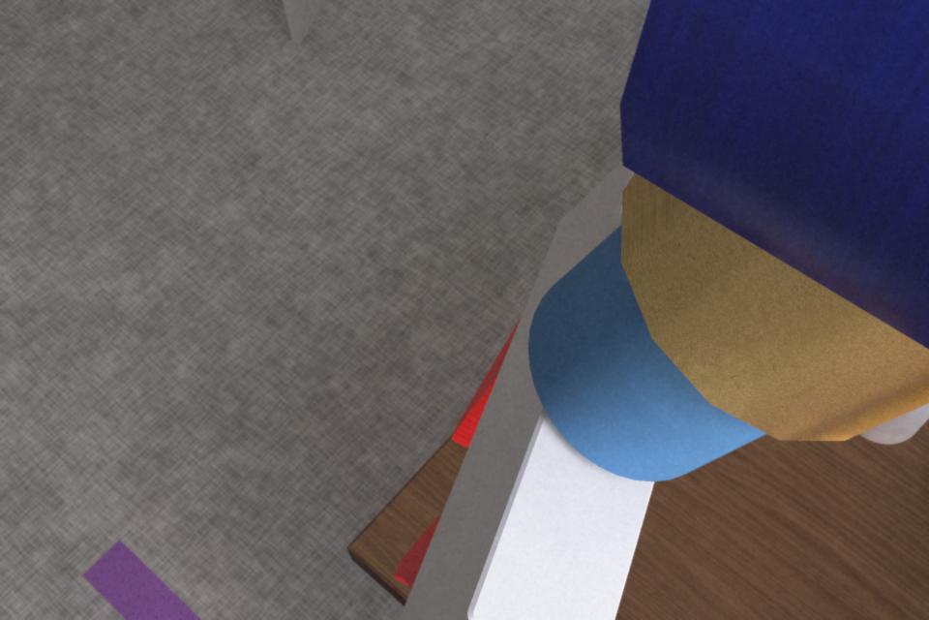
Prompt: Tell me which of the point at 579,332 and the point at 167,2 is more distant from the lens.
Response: the point at 167,2

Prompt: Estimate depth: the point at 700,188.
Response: 16.8 centimetres

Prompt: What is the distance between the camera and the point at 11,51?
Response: 200.8 centimetres

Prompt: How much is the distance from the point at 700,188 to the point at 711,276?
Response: 2.2 centimetres

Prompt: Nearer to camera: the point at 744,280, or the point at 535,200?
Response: the point at 744,280

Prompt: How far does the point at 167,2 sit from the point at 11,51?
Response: 29.4 centimetres

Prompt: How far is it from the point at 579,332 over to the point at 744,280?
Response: 5.8 centimetres

